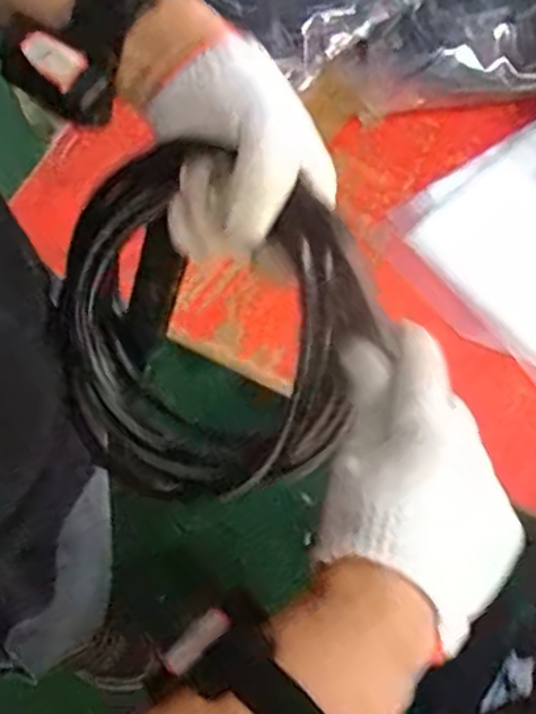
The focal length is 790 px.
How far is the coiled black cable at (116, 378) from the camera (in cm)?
49.6
